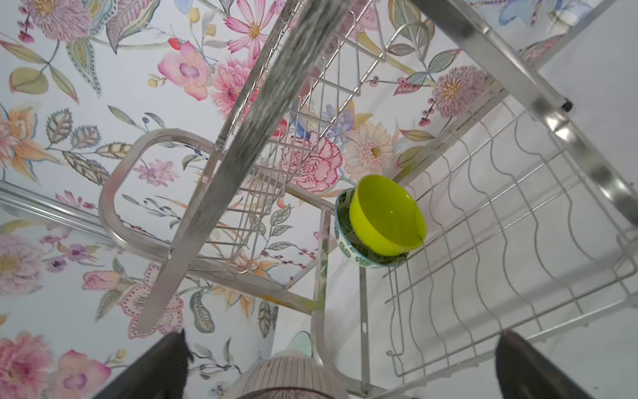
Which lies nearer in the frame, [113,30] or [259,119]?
[259,119]

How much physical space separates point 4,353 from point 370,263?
0.719 metres

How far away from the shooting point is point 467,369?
36.1cm

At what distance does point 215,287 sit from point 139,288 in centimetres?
18.1

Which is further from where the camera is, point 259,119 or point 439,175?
point 439,175

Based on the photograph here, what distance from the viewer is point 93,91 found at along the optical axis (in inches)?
22.68

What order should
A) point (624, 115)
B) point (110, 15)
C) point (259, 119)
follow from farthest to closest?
point (110, 15) > point (624, 115) > point (259, 119)

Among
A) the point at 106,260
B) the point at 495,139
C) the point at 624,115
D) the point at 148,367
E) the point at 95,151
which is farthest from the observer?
the point at 106,260

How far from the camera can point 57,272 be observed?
0.749m

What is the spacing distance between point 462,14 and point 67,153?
2.629ft

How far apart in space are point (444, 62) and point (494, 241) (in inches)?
10.71

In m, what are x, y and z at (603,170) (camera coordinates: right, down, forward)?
(0.162, -0.016, 0.170)

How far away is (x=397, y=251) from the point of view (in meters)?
0.395

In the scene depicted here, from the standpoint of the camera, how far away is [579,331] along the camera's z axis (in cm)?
27.8

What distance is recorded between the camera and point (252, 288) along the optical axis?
0.363m

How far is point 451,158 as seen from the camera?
0.510m

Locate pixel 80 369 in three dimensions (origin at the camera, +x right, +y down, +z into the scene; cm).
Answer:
(-47.5, 31.6, 69.5)

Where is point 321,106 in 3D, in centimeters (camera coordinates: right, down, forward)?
(0.5, -15.8, 55.8)

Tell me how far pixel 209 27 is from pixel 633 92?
0.544 meters

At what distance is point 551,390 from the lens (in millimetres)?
72

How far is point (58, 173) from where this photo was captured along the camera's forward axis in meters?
0.727

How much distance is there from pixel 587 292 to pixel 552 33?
13.84 inches

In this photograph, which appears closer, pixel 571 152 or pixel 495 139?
pixel 571 152
